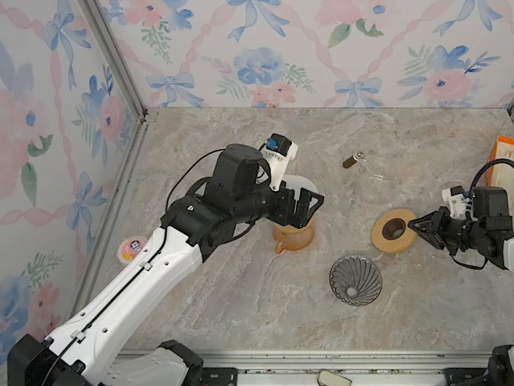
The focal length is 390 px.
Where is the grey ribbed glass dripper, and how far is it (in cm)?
(356, 279), 85.8 cm
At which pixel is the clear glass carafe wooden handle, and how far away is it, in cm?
(351, 159), 101.1 cm
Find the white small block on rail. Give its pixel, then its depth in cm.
(332, 381), 74.1 cm
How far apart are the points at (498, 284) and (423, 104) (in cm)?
58.8
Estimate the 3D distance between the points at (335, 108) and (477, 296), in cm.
65.6
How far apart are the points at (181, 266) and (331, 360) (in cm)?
47.4
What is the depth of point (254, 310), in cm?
84.8
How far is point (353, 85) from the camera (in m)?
1.200
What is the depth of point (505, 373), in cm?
66.8
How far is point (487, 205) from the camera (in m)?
0.738
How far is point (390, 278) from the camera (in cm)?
89.7
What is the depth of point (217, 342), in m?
0.810
